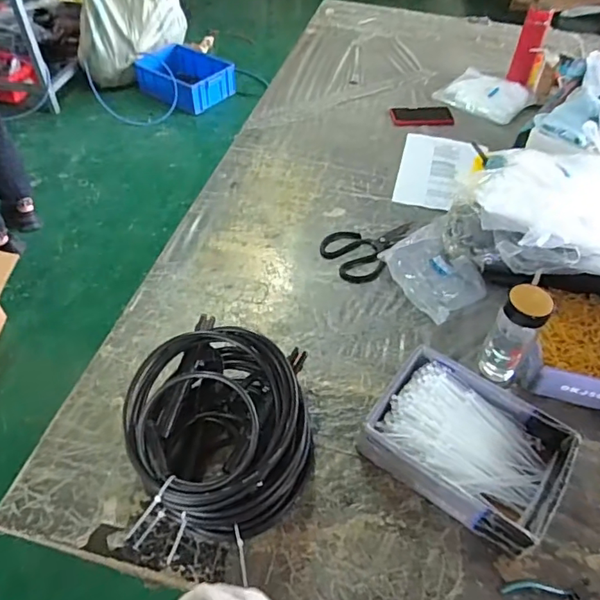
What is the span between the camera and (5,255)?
5.201 feet

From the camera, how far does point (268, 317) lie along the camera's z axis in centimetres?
92.0

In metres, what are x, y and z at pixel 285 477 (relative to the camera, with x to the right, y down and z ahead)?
(-0.018, 0.235, 0.693)

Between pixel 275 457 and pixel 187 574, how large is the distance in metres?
0.186

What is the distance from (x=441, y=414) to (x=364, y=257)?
363 mm

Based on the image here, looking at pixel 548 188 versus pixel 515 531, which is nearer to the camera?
pixel 515 531

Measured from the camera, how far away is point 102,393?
2.674 feet

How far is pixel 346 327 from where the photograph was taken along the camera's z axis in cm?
91.6

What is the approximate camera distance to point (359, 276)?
1.001m

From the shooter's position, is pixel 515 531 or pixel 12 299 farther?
pixel 12 299

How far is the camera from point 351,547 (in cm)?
68.3

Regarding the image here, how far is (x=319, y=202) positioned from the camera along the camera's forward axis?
1.137 metres

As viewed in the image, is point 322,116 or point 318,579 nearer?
point 318,579

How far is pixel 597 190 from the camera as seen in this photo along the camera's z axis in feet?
3.343

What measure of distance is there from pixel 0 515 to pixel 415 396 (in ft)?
1.937

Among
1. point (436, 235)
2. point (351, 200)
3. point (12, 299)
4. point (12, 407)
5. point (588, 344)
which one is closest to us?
point (588, 344)

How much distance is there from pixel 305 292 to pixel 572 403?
0.481 meters

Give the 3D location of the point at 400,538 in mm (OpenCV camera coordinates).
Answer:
(132, 314, 691)

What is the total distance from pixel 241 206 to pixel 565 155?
27.42 inches

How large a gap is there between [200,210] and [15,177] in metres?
1.319

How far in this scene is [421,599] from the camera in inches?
25.40

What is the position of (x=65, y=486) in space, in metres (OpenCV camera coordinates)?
(-0.324, 0.257, 0.724)

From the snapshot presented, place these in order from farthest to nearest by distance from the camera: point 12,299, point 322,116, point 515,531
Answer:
point 12,299
point 322,116
point 515,531
